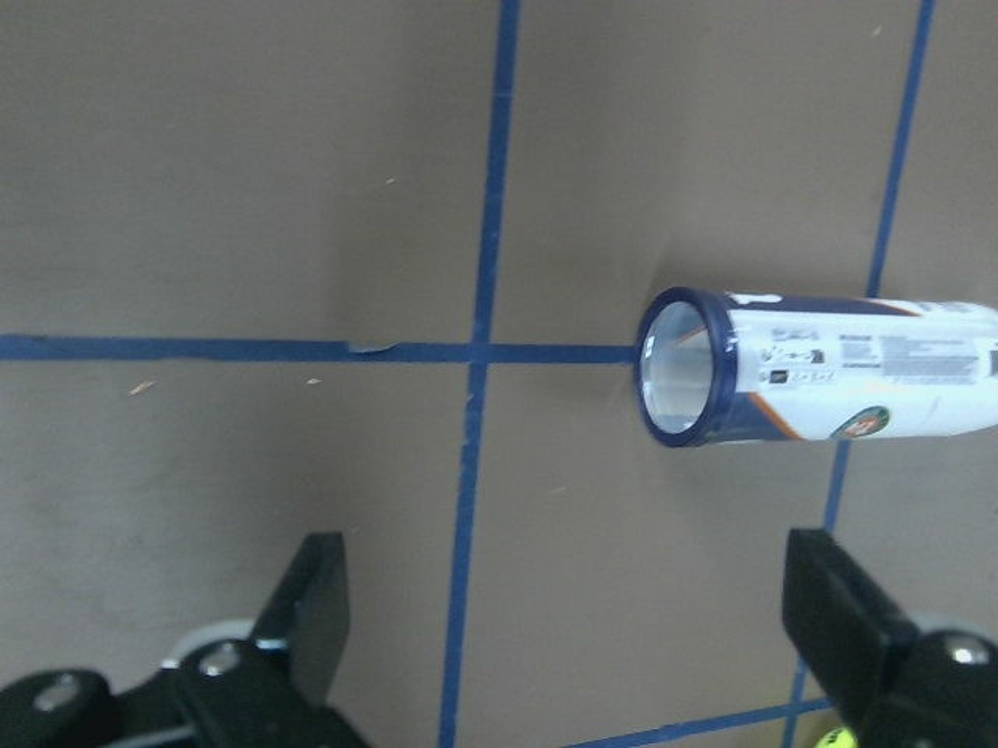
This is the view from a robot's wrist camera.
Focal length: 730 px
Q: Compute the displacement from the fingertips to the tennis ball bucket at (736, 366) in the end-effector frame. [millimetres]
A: right by 83 mm, up by 7 mm and forward by 168 mm
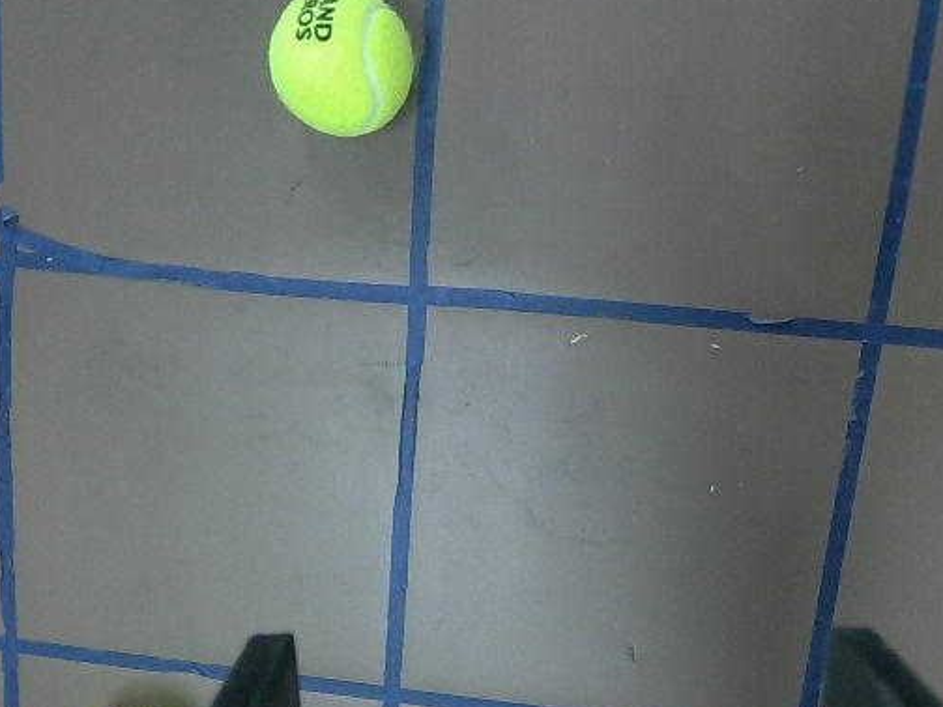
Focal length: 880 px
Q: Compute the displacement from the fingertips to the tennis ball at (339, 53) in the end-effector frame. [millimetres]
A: left by 87 mm, up by 155 mm and forward by 259 mm
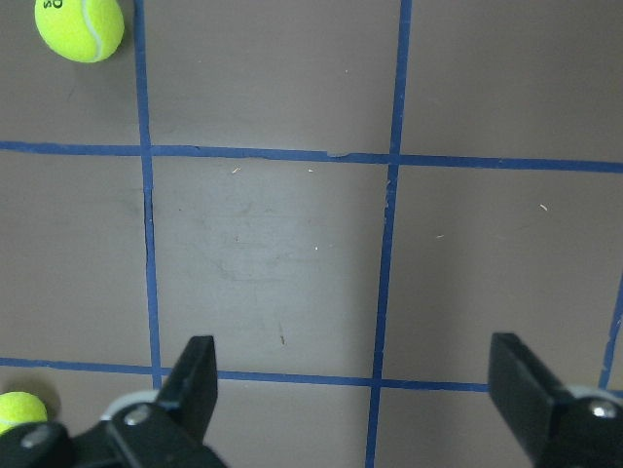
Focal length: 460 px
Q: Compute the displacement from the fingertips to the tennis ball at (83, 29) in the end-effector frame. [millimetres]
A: left by 203 mm, up by 153 mm and forward by 230 mm
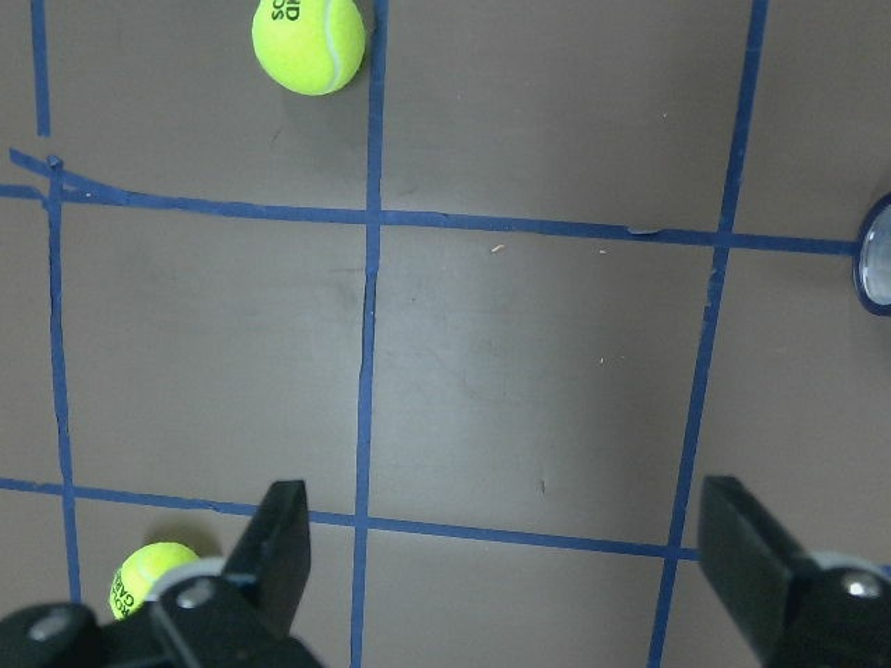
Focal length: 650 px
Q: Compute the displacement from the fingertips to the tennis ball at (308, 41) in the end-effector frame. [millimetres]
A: left by 101 mm, up by 156 mm and forward by 244 mm
